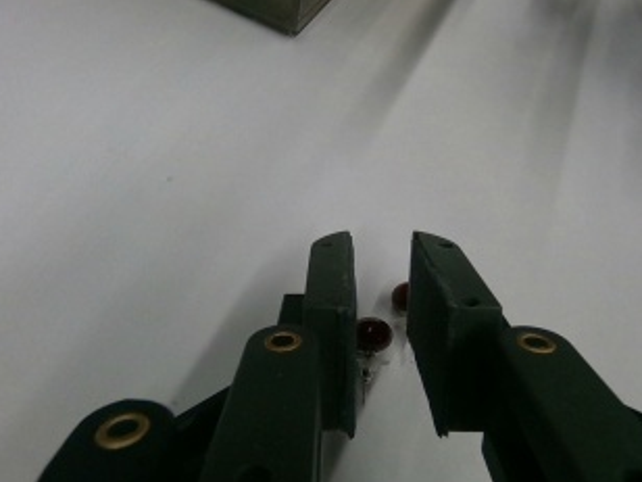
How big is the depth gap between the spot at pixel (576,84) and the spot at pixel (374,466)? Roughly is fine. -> by 9 cm
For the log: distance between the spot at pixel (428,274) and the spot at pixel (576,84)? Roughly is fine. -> It's about 17 cm.
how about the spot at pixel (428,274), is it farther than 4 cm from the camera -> Yep
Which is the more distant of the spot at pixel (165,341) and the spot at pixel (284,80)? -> The more distant is the spot at pixel (284,80).
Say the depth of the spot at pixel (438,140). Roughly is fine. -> 17 cm from the camera.
